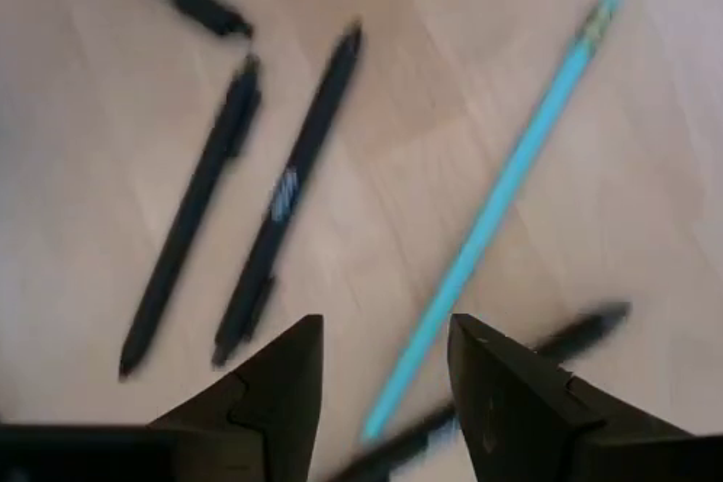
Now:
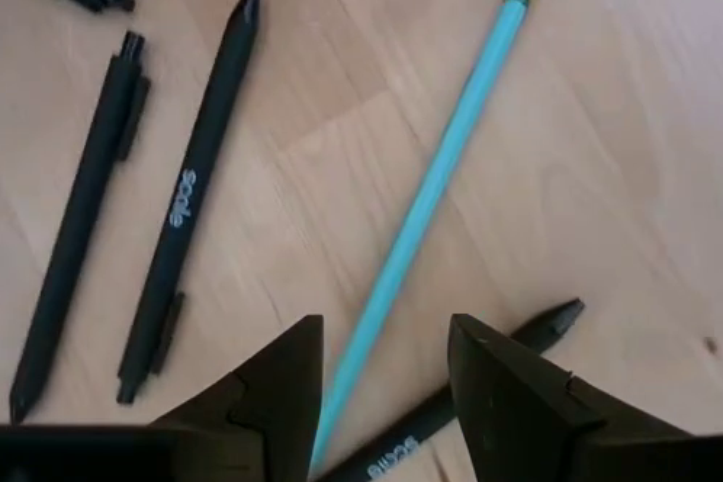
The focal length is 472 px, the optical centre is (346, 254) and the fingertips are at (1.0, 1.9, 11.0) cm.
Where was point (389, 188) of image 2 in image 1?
[462, 198]
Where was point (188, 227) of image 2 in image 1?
[284, 222]
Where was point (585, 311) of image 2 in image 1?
[634, 312]
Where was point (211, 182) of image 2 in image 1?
[306, 185]
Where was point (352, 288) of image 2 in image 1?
[422, 281]
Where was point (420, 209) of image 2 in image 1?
[487, 219]
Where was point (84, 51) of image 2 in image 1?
[209, 67]
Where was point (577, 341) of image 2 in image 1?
[625, 339]
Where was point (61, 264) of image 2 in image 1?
[172, 250]
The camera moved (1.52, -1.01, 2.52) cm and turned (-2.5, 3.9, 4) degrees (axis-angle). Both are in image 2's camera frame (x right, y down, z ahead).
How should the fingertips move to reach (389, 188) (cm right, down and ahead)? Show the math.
In image 1: (462, 198)
Lens distortion: small
With the camera's turn undone = (462, 198) rotated by (2.5, -3.9, -4) degrees = (424, 171)
Shift in x = 424 − 389 = 35 px
Pixels from centre = 424 − 346 = 78 px
Depth = (focal length × move right − pixels from centre × move ahead) ÷ shift = (472 × 1.52 − 78 × 2.52) ÷ 35 = (717.44 − 196.56) ÷ 35 = 520.88 ÷ 35 = 14.9 cm
Right of the camera = (x − centre x) × depth ÷ focal length = (389 − 346) × 14.9 ÷ 472 = 1.4 cm
Down from the camera = (y − centre y) × depth ÷ focal length = (188 − 254) × 14.9 ÷ 472 = -2.1 cm
From the fingertips = (right, down, depth) − fingertips = (1.4, -2.1, 14.9) − (1.0, 1.9, 11.0) = (0.4, -4.0, 3.9) cm
Between the fingers? no
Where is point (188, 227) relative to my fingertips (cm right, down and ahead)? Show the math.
In image 1: (284, 222)
Lens distortion: small
With the camera's turn undone = (284, 222) rotated by (2.5, -3.9, -4) degrees = (248, 206)
Shift in x = 248 − 188 = 60 px
Pixels from centre = 248 − 346 = -98 px
Depth = (focal length × move right − pixels from centre × move ahead) ÷ shift = (472 × 1.52 − (-98) × 2.52) ÷ 60 = (717.44 − (-246.96)) ÷ 60 = 964.4 ÷ 60 = 16.1 cm
Right of the camera = (x − centre x) × depth ÷ focal length = (188 − 346) × 16.1 ÷ 472 = -5.4 cm
Down from the camera = (y − centre y) × depth ÷ focal length = (227 − 254) × 16.1 ÷ 472 = -0.9 cm
From the fingertips = (right, down, depth) − fingertips = (-5.4, -0.9, 16.1) − (1.0, 1.9, 11.0) = (-6.4, -2.8, 5.1) cm
Between the fingers? no
